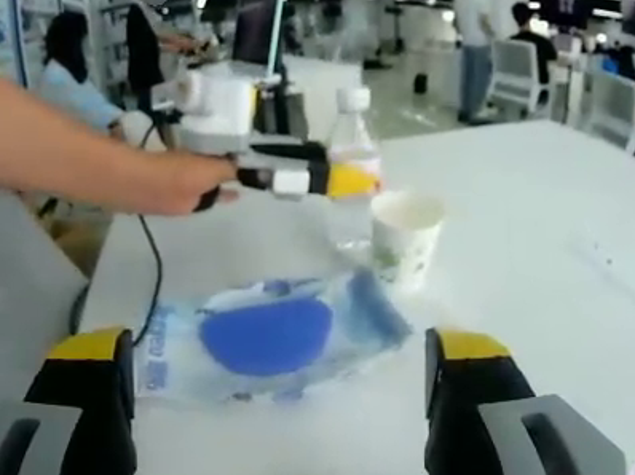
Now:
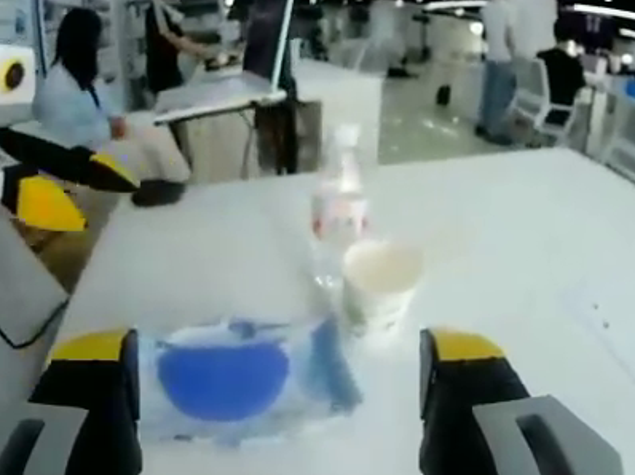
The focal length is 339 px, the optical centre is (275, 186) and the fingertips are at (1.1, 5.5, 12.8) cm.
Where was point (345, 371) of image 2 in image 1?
[388, 308]
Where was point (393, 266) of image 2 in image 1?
[419, 206]
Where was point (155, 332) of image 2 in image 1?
[191, 300]
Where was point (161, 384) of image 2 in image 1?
[206, 348]
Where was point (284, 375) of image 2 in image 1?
[329, 323]
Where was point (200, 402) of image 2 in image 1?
[249, 359]
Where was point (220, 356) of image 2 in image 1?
[261, 314]
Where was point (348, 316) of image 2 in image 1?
[379, 261]
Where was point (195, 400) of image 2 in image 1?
[244, 359]
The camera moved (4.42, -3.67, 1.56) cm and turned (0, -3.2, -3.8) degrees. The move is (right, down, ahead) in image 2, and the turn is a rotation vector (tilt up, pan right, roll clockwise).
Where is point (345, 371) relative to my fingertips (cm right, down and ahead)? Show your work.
In image 1: (388, 308)
Lens distortion: large, but it mostly cancels out here
Corrected for the turn = (388, 308) rotated by (0, 3.2, 3.8) degrees = (401, 318)
Disparity in x = 401 - 345 = 56 px
Pixels from centre = 401 - 275 = 126 px
Depth = (focal length * move right - pixels from centre * move ahead) / disparity = (339 * 4.42 - 126 * 1.56) / 56 = (1498.38 - 196.56) / 56 = 1301.82 / 56 = 23.2 cm
Right of the camera: about 5.5 cm
Down from the camera: about 14.5 cm
Offset = (right, down, depth) - fingertips = (5.5, 14.5, 23.2) - (1.1, 5.5, 12.8) = (4.4, 9.0, 10.4) cm
Between the fingers? no
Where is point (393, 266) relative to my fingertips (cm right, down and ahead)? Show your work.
In image 1: (419, 206)
Lens distortion: small
Corrected for the turn = (419, 206) rotated by (0, 3.2, 3.8) degrees = (440, 217)
Disparity in y = 217 - 266 = -49 px
Pixels from centre = 217 - 186 = 31 px
Depth = (focal length * move down - pixels from centre * move ahead) / disparity = (339 * (-3.67) - 31 * 1.56) / (-49) = (-1244.13 - 48.36) / (-49) = -1292.49 / (-49) = 26.4 cm
Right of the camera: about 9.8 cm
Down from the camera: about 6.7 cm
Offset = (right, down, depth) - fingertips = (9.8, 6.7, 26.4) - (1.1, 5.5, 12.8) = (8.7, 1.2, 13.6) cm
Between the fingers? no
